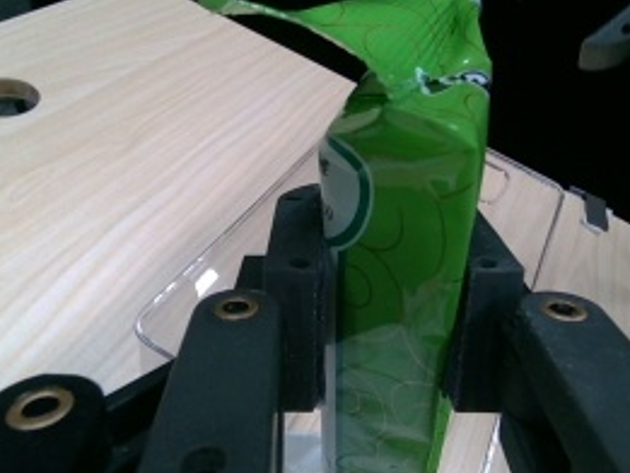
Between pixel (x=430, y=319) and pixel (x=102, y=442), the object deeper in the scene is pixel (x=430, y=319).
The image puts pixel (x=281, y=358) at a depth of 2.8 inches.
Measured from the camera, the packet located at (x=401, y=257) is 3.1 inches away.
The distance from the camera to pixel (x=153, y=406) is 2.9 inches.
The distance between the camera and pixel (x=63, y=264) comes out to 12.6 inches.
